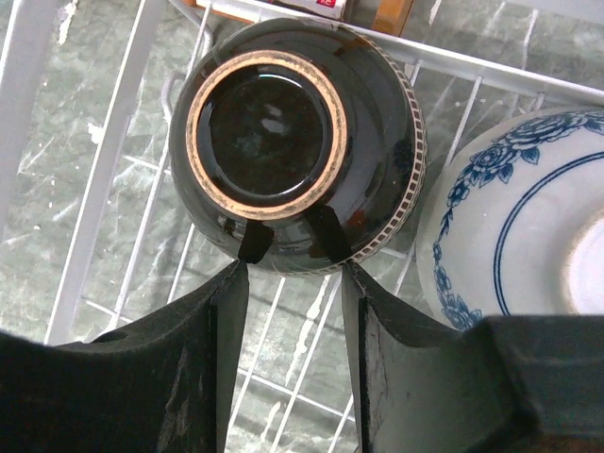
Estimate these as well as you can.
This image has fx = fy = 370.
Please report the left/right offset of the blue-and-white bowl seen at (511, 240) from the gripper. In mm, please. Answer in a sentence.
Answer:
For the fingers to line up with the blue-and-white bowl seen at (511, 240), the hand should shift 69 millimetres to the right.
